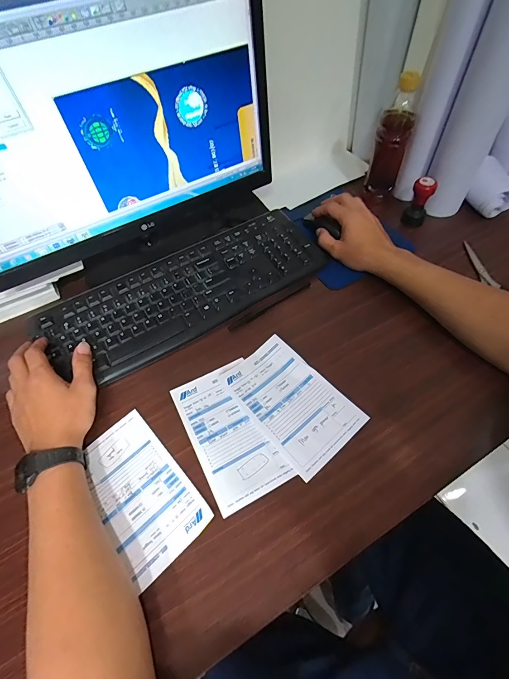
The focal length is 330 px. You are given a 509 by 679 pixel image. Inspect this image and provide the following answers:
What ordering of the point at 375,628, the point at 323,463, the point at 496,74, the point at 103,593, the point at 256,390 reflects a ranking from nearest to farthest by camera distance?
the point at 103,593
the point at 323,463
the point at 256,390
the point at 375,628
the point at 496,74

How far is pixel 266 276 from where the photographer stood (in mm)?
506

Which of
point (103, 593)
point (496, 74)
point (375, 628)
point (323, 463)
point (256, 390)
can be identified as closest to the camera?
point (103, 593)

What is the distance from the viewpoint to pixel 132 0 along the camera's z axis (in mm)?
327

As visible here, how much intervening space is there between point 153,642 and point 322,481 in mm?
206

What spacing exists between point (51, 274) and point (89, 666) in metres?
0.449

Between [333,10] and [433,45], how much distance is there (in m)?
0.172

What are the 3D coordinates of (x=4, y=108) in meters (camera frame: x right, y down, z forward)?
(-0.251, -0.232, 0.331)

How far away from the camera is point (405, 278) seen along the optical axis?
46.3 centimetres

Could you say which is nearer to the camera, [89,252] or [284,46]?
[89,252]

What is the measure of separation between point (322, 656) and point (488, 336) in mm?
447

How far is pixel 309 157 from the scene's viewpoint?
2.313 feet

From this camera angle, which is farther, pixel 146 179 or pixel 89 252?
pixel 89 252

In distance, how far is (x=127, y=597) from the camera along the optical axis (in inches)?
11.41

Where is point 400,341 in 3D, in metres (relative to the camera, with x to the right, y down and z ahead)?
(0.202, 0.003, 0.456)

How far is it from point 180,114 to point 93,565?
501 millimetres

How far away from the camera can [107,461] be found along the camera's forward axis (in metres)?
0.381

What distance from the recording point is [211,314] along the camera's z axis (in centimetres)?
47.4

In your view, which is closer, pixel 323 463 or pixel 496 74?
pixel 323 463

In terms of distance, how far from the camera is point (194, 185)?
1.596 ft

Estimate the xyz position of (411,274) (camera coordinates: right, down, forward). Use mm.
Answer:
(217, -91, 457)

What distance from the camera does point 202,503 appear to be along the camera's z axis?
13.66 inches

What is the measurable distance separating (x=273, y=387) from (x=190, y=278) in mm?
212
